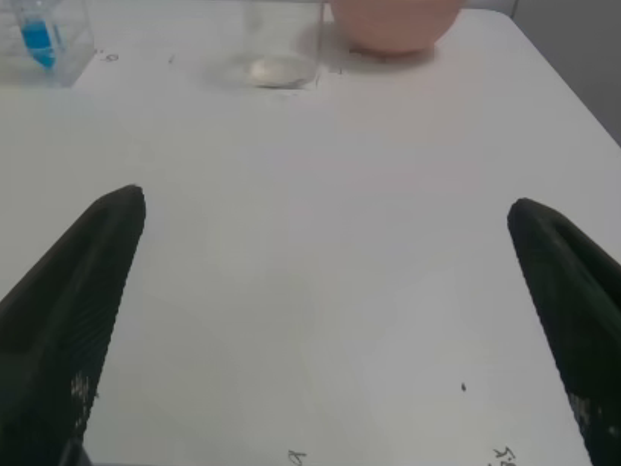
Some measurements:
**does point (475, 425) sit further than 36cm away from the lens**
no

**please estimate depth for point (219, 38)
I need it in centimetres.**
54.7cm

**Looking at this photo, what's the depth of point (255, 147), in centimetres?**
39.2cm

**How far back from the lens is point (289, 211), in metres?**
0.337m

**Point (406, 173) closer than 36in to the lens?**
yes

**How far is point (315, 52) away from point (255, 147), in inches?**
6.1in

